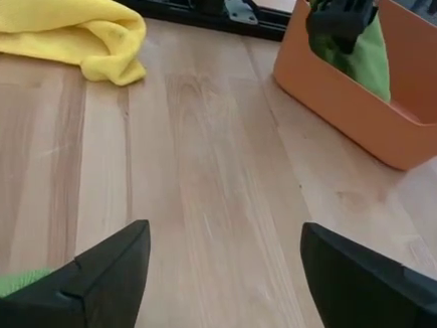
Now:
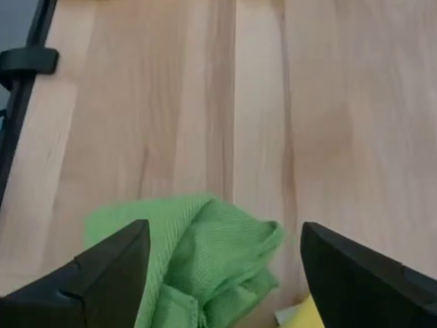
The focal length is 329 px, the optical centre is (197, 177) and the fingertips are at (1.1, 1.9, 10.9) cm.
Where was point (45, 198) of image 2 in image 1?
out of view
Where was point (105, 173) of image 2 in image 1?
out of view
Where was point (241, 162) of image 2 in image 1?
[84, 234]
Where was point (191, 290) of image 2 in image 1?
out of view
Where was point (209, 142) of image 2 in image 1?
[52, 217]
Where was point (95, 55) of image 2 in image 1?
out of view
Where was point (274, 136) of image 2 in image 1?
[117, 210]
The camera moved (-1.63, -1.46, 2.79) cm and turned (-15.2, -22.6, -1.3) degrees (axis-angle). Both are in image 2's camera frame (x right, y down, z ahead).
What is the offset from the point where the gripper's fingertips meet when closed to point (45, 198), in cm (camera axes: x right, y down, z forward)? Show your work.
Match in image 1: out of view, so can't triangulate
Depth by eye ≈ 25.6 cm
Right of the camera ≈ -12.0 cm
Down from the camera ≈ 1.7 cm
Offset = (right, down, depth) − fingertips = (-12.0, 1.7, 25.6) − (1.1, 1.9, 10.9) = (-13.1, -0.2, 14.7) cm
If I closed now, would that point be between the fingertips? no
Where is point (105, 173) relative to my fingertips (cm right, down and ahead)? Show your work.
Match in image 1: out of view, so can't triangulate
Depth by eye ≈ 26.0 cm
Right of the camera = (x − centre x) × depth / focal length = (105 − 197) × 26.0 / 329 = -7.3 cm
Down from the camera = (y − centre y) × depth / focal length = (173 − 177) × 26.0 / 329 = -0.3 cm
Offset = (right, down, depth) − fingertips = (-7.3, -0.3, 26.0) − (1.1, 1.9, 10.9) = (-8.4, -2.2, 15.1) cm
If I closed now, would that point be between the fingertips? no
